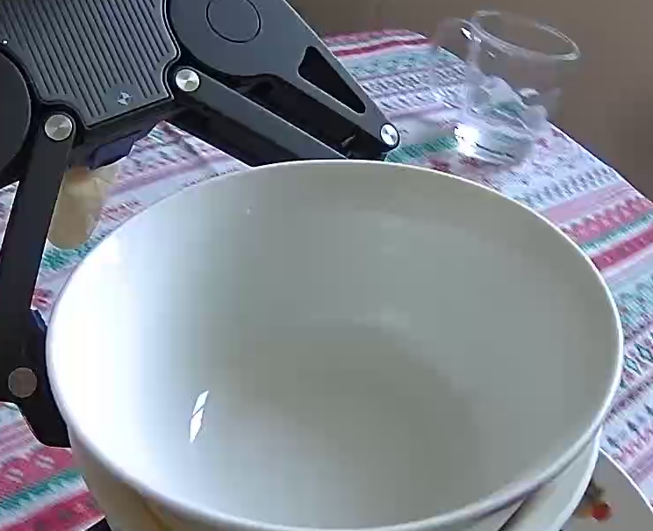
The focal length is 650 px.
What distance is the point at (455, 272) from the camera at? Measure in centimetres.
14.7 cm
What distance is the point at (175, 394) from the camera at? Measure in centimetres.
13.4 cm
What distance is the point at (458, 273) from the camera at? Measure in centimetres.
14.6 cm
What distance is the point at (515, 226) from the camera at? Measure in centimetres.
13.9 cm
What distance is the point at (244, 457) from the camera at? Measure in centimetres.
13.2 cm
